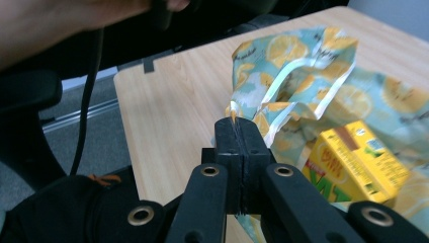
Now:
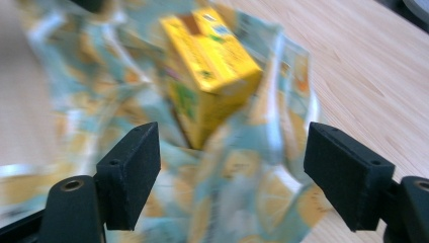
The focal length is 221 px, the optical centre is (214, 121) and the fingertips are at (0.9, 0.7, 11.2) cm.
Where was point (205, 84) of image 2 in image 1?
[373, 198]
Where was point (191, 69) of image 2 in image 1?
[358, 182]
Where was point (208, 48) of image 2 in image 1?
[366, 160]
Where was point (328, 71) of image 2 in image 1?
out of view
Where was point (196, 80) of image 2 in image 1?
[365, 194]
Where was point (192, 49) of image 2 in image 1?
[352, 161]
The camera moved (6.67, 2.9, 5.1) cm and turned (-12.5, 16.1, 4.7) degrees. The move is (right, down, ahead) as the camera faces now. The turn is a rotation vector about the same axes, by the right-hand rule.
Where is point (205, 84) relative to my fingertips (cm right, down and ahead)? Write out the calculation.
In image 1: (373, 198)
Lens distortion: small
Without the rotation = (373, 198) rotated by (12.5, -16.1, -4.7) degrees = (291, 132)
Shift in x = 291 - 205 = 86 px
Pixels from centre = 291 - 214 = 77 px
Depth = (focal length * move right - pixels from centre * move ahead) / shift = (221 * 6.67 - 77 * 5.1) / 86 = (1474.07 - 392.7) / 86 = 1081.37 / 86 = 12.6 cm
Right of the camera = (x - centre x) * depth / focal length = (205 - 214) * 12.6 / 221 = -0.5 cm
Down from the camera = (y - centre y) * depth / focal length = (84 - 121) * 12.6 / 221 = -2.1 cm
Offset = (right, down, depth) - fingertips = (-0.5, -2.1, 12.6) - (0.9, 0.7, 11.2) = (-1.4, -2.8, 1.4) cm
Would closing now pinch that exact spot? no
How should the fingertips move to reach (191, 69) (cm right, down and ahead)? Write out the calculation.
In image 1: (358, 182)
Lens distortion: small
Without the rotation = (358, 182) rotated by (12.5, -16.1, -4.7) degrees = (281, 120)
Shift in x = 281 - 191 = 90 px
Pixels from centre = 281 - 214 = 67 px
Depth = (focal length * move right - pixels from centre * move ahead) / shift = (221 * 6.67 - 67 * 5.1) / 90 = (1474.07 - 341.7) / 90 = 1132.37 / 90 = 12.6 cm
Right of the camera = (x - centre x) * depth / focal length = (191 - 214) * 12.6 / 221 = -1.3 cm
Down from the camera = (y - centre y) * depth / focal length = (69 - 121) * 12.6 / 221 = -3.0 cm
Offset = (right, down, depth) - fingertips = (-1.3, -3.0, 12.6) - (0.9, 0.7, 11.2) = (-2.2, -3.7, 1.4) cm
Would closing now pinch that exact spot? no
